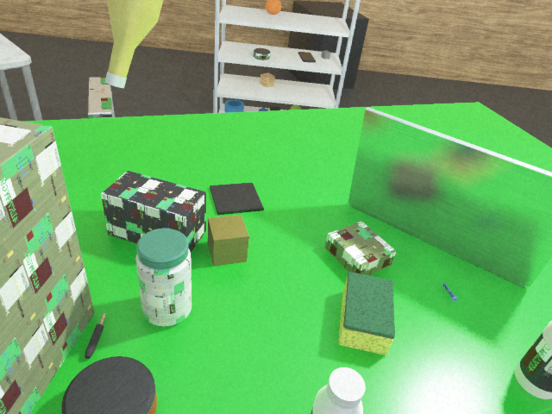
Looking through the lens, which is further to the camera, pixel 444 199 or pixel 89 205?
pixel 89 205

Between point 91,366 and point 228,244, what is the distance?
227mm

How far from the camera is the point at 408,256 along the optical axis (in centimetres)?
67.0

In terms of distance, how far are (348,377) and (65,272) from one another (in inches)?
11.73

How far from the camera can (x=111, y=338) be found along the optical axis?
19.68 inches

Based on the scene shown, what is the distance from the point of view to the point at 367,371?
0.501 meters

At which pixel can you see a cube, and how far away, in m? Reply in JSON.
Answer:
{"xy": [228, 240], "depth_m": 0.587}

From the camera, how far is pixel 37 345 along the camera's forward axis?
414 millimetres

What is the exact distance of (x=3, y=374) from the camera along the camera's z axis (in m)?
0.369

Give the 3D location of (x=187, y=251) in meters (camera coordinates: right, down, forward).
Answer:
(-0.098, 0.049, 0.478)

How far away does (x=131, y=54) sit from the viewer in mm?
678

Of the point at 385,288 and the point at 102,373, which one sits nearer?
the point at 102,373

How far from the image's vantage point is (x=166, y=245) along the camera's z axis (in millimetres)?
472

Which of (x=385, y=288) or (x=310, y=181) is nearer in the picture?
(x=385, y=288)

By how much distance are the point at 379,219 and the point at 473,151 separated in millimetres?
212

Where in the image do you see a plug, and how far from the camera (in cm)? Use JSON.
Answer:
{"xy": [95, 338], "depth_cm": 48.8}

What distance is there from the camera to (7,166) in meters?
0.329

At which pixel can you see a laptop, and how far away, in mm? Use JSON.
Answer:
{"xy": [454, 196], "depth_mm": 619}

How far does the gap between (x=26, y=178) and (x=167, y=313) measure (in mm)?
223

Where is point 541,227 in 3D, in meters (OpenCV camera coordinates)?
(0.349, 0.027, 0.567)

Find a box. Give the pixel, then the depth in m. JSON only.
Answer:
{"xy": [360, 249], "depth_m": 0.624}
